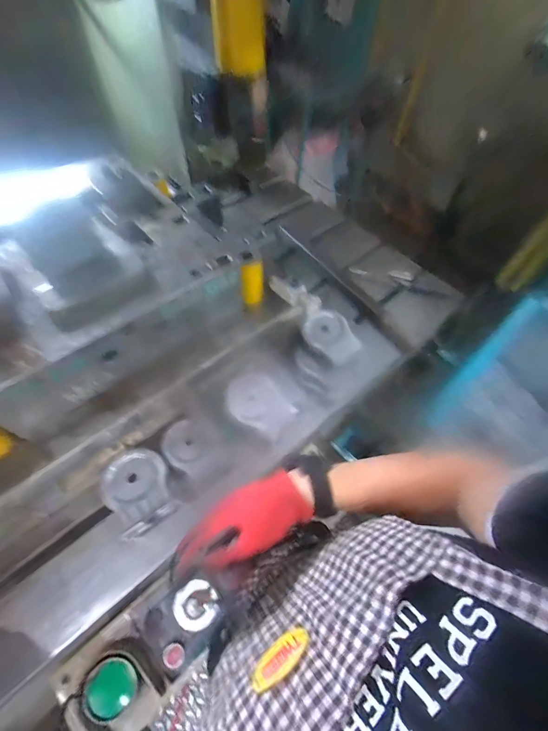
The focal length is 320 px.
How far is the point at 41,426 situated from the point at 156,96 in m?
0.964

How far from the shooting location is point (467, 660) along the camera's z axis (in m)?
0.172

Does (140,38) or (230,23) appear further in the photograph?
(140,38)

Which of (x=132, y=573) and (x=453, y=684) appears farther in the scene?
(x=132, y=573)

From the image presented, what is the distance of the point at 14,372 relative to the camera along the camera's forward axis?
373 mm

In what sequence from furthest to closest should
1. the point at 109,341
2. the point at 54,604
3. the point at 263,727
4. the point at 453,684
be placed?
the point at 54,604
the point at 109,341
the point at 263,727
the point at 453,684

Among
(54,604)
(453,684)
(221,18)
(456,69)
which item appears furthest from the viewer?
(456,69)

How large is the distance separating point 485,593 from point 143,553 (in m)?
0.522

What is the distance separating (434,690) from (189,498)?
17.65 inches

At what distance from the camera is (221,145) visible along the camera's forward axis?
1.055m

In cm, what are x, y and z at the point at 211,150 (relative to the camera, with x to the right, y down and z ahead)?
(-20.8, -71.2, 106.2)

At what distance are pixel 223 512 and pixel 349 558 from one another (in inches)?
5.20

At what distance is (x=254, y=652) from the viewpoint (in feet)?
0.845

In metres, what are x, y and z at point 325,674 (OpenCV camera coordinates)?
(0.034, 0.203, 0.211)

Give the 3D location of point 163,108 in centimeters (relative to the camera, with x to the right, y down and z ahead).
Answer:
(-31.5, -73.3, 91.6)

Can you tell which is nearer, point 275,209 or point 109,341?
point 109,341

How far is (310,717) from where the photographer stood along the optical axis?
7.57 inches

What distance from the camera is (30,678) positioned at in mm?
432

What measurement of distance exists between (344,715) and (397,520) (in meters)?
0.136

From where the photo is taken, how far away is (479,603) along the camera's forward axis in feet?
0.618

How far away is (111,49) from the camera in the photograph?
87.5 cm

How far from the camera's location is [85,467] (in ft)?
1.779

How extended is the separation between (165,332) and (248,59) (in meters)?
0.334
